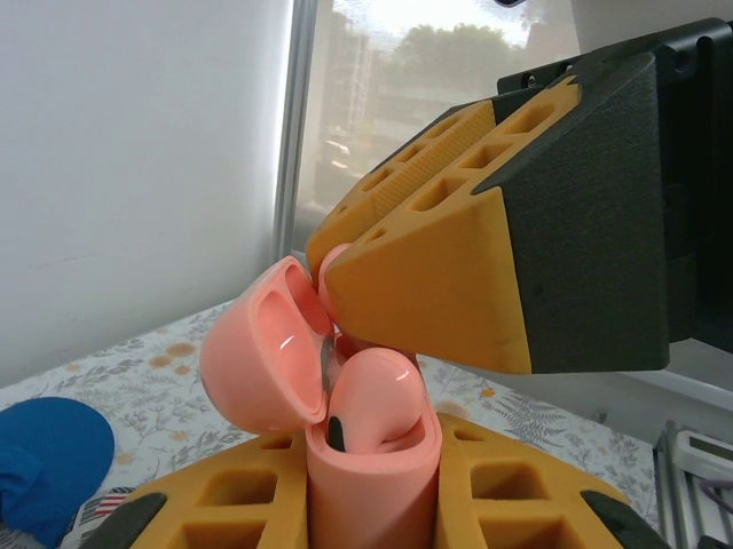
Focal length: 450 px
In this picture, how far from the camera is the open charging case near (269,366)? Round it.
about 6 centimetres
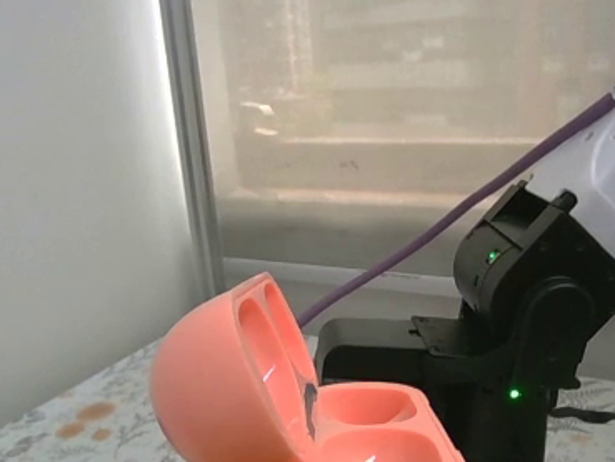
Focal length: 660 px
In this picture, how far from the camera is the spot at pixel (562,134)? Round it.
about 34 centimetres
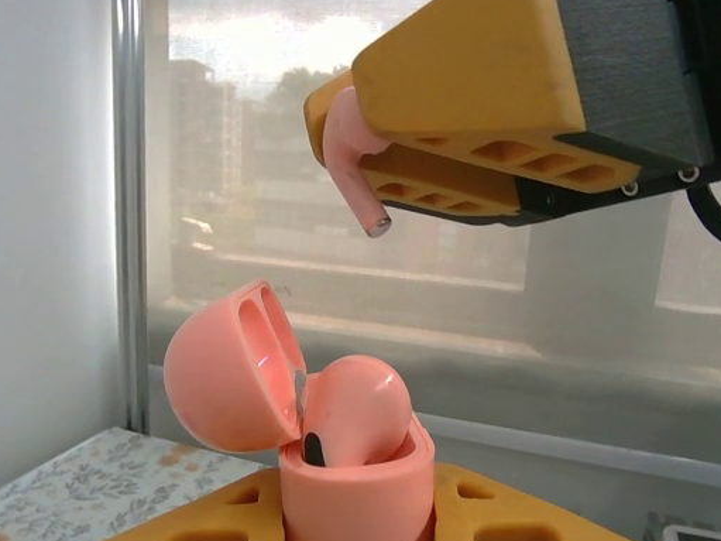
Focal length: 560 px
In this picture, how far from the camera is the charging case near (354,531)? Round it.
about 7 centimetres
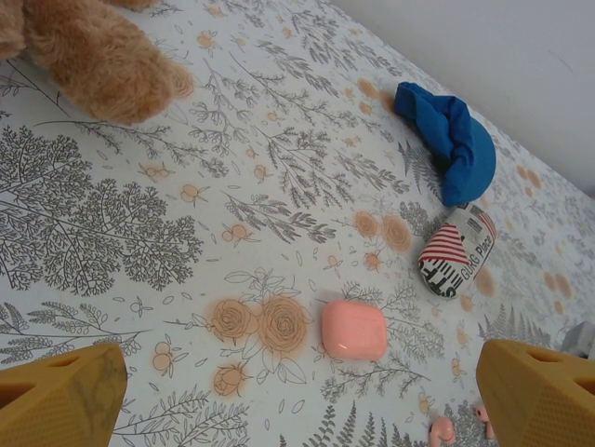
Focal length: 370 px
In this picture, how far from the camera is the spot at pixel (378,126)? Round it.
about 45 centimetres
